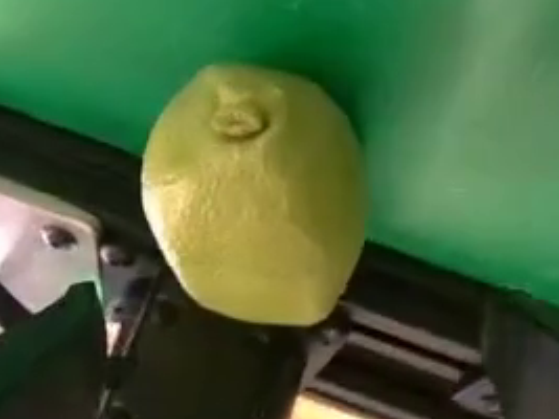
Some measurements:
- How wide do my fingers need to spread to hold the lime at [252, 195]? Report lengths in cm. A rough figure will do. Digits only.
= 4
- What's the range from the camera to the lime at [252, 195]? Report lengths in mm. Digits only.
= 119
